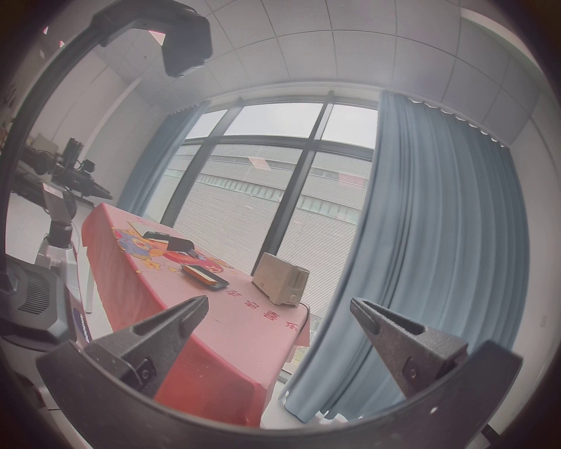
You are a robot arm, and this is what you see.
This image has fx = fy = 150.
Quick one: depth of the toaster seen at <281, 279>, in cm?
That's 52.1 centimetres.
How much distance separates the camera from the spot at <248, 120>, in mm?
The depth is 1790 millimetres.
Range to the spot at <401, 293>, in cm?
It's about 56.7 centimetres away.
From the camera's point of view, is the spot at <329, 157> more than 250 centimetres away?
no
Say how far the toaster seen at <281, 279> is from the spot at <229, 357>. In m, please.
Roughly 0.353 metres in a straight line.
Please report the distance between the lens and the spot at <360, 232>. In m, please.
I'd estimate 0.777 metres.
